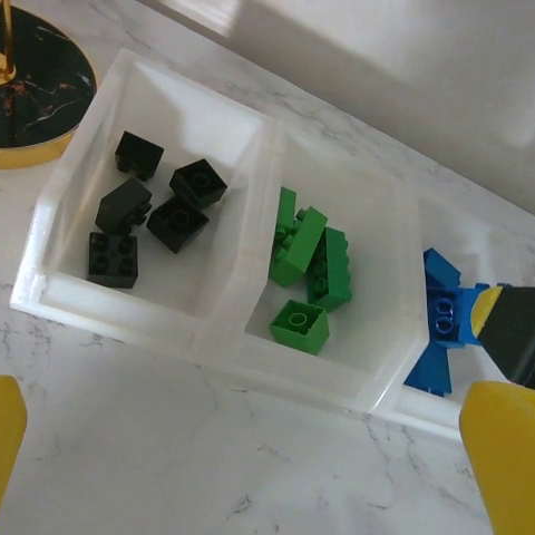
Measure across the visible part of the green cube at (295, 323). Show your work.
Real size ≈ 4.3 cm
Edges: (276, 317), (329, 335)
Size in the image = √((329 − 276)² + (335 − 317)²) = 56 px
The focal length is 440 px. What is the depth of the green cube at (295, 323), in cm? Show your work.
Distance = focal length × real size / size in the image = 440 × 4.3 / 56 = 33.8 cm
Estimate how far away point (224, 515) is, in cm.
26.5
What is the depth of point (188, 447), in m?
0.275
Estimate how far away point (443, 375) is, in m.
0.342
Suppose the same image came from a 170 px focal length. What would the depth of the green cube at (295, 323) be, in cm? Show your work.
Distance = focal length × real size / size in the image = 170 × 4.3 / 56 = 13.1 cm
